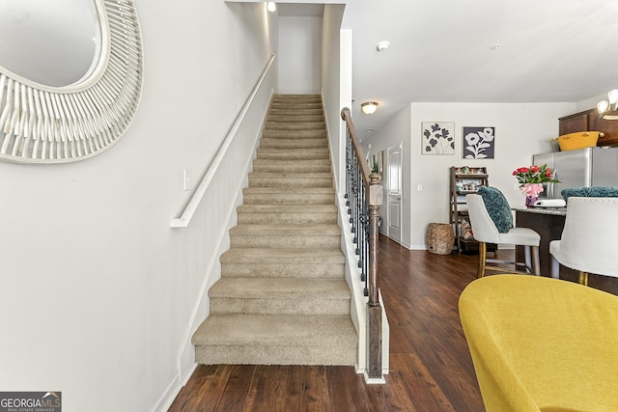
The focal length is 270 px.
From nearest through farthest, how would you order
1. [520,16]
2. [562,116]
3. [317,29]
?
[520,16]
[562,116]
[317,29]

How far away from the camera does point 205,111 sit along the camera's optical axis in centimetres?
186

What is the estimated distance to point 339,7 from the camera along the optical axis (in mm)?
2787

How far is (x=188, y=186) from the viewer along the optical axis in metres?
1.61

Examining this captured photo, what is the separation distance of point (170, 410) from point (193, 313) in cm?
49

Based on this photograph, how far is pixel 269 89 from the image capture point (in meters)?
4.83

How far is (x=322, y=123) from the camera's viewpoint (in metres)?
4.32

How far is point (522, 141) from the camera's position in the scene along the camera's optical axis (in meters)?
5.10

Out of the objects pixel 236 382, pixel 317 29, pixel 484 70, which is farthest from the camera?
pixel 317 29

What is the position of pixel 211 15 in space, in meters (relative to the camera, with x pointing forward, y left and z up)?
(1.99, 0.72, 1.40)

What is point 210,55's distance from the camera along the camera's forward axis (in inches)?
77.5

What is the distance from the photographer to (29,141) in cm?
70

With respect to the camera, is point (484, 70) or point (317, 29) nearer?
point (484, 70)

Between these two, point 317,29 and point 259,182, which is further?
point 317,29

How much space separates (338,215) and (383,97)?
3.22 m

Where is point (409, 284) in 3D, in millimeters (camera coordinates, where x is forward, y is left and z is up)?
(3162, -1184, -917)

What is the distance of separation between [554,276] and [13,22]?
4.00 meters

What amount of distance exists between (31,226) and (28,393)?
1.54 feet

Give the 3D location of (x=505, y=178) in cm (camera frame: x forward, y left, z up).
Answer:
(509, -371, 53)

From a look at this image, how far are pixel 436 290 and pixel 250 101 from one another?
2.86 metres

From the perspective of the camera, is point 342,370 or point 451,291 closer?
point 342,370

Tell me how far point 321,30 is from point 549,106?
4876mm

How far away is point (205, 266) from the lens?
6.23 feet
